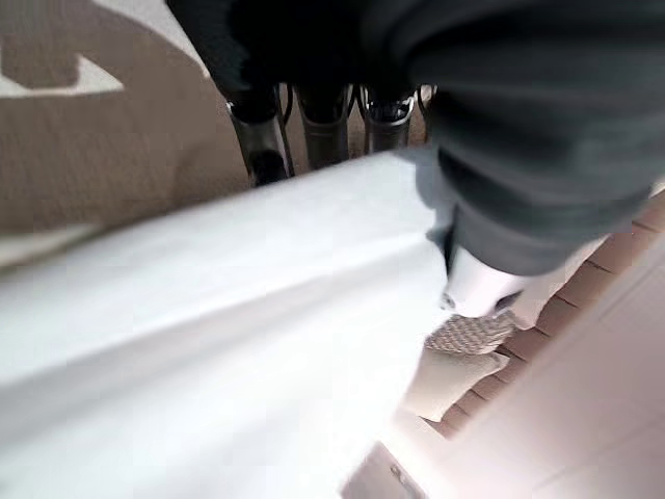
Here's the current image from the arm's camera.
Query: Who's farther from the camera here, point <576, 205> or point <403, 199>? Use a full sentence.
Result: Of point <576, 205> and point <403, 199>, the more remote from the camera is point <403, 199>.
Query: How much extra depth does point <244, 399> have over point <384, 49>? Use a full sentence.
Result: With point <384, 49> set to zero depth, point <244, 399> sits at 0.026 meters.
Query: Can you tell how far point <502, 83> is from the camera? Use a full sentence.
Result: The camera depth at point <502, 83> is 0.052 meters.
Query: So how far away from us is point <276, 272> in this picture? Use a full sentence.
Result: Point <276, 272> sits 0.084 meters from the camera.
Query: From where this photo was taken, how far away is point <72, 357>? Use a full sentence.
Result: Along the camera's viewing axis, point <72, 357> is 0.074 meters out.
